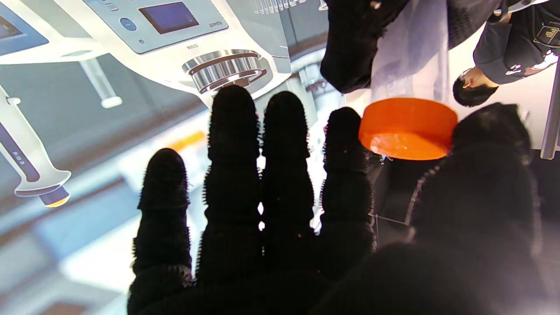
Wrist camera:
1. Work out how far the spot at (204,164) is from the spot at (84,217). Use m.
0.282 m
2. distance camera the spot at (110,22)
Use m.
0.494 m
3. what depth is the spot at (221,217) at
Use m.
0.087 m
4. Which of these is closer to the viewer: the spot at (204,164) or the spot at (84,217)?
the spot at (84,217)
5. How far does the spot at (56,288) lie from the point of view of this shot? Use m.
0.438 m
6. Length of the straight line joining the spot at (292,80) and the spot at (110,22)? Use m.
0.713 m
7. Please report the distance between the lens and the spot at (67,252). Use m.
0.449 m
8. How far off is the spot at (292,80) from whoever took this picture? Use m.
1.070 m
